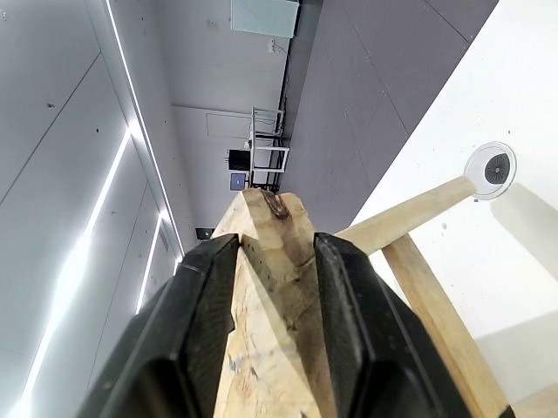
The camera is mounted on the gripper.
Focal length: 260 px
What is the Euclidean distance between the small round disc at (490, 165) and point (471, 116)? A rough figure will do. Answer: About 6 cm.
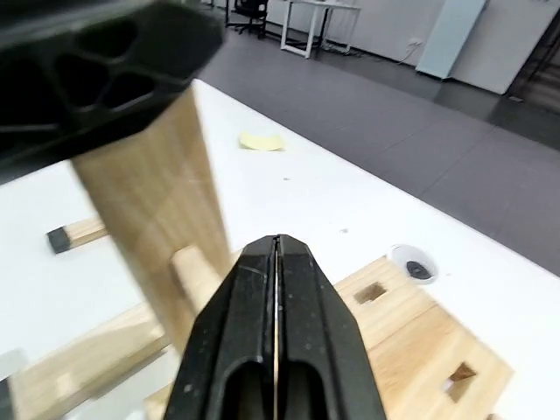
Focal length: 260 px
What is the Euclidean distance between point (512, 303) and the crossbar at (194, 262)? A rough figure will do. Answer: About 33 cm.
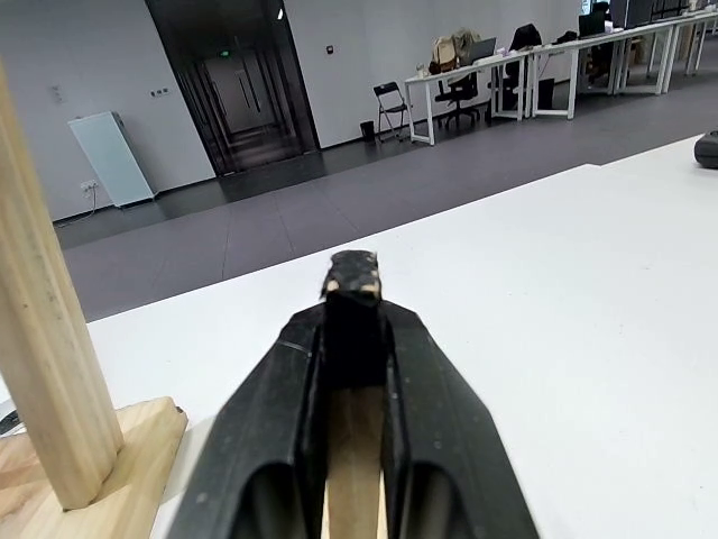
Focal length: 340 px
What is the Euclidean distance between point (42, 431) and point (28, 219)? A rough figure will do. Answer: About 9 cm.
